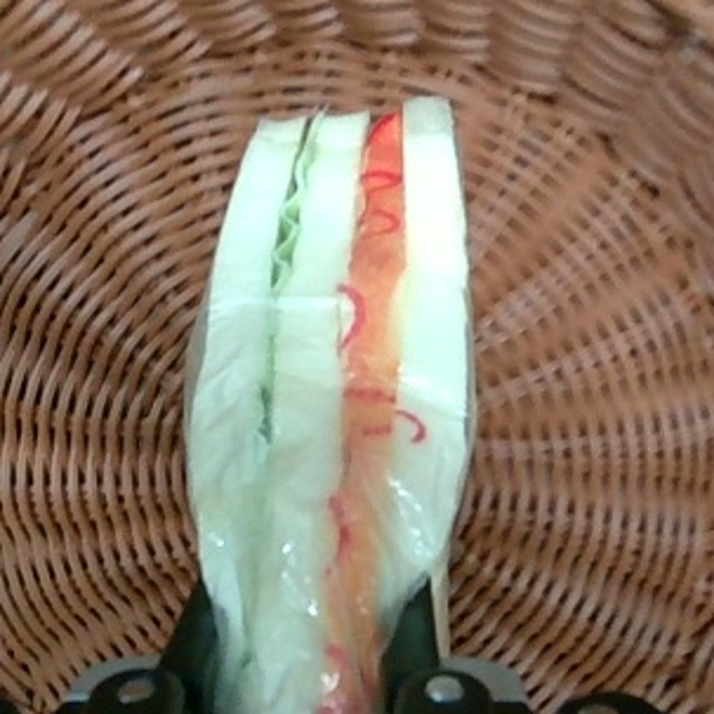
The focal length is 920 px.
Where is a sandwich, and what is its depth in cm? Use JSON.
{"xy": [333, 432], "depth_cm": 14.8}
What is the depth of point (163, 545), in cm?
24.9
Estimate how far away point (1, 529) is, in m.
0.250
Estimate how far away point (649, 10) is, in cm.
19.5
